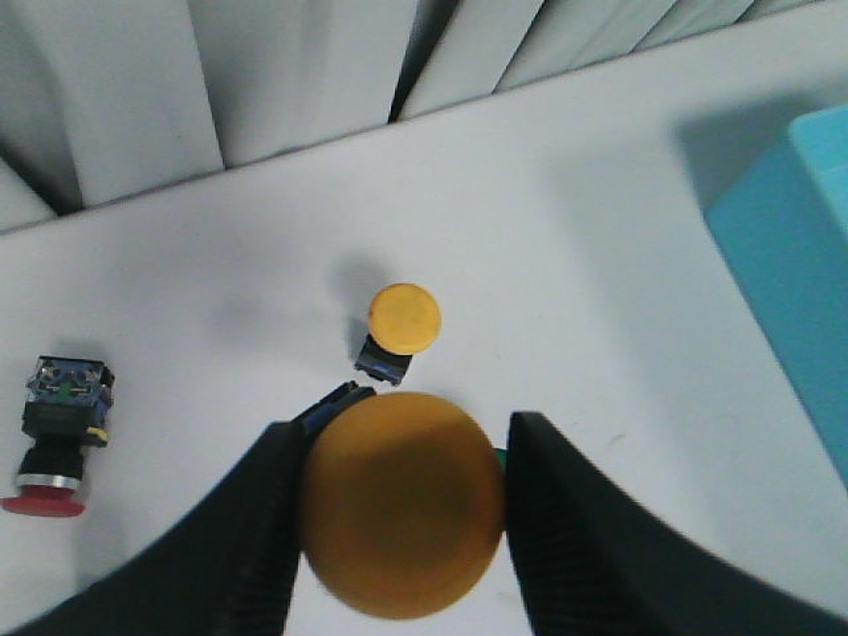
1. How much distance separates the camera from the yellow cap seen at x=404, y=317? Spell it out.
Fourteen inches.
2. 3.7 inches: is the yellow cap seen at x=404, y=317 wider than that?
No.
